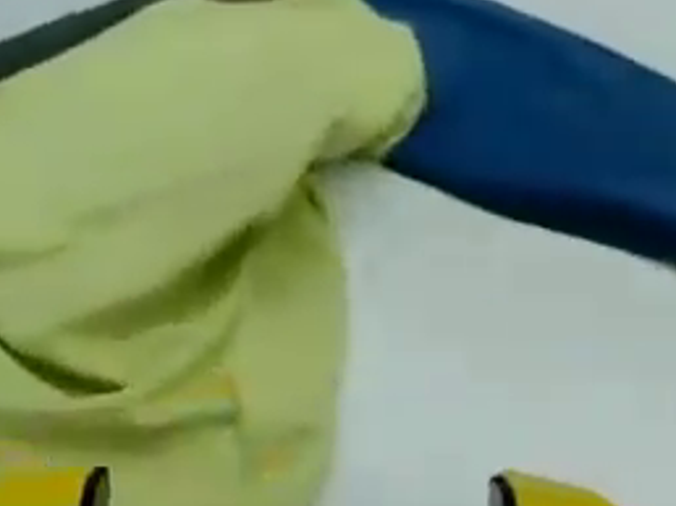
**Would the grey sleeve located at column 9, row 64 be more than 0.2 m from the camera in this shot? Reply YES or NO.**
YES.

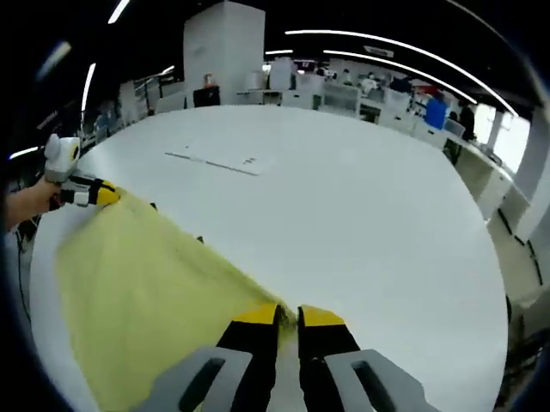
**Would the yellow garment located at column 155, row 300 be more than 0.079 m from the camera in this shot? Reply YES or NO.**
YES.

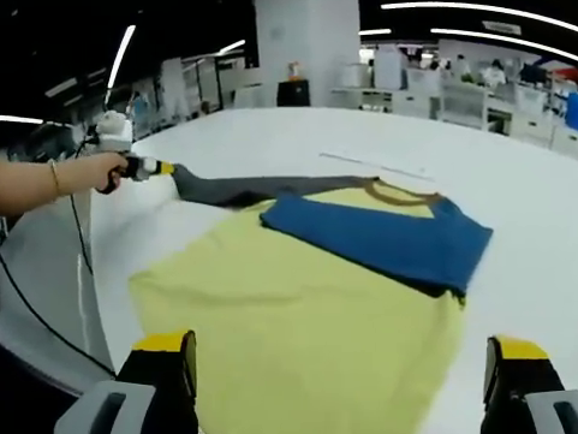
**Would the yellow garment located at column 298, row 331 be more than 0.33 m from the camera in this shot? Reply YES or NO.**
NO.

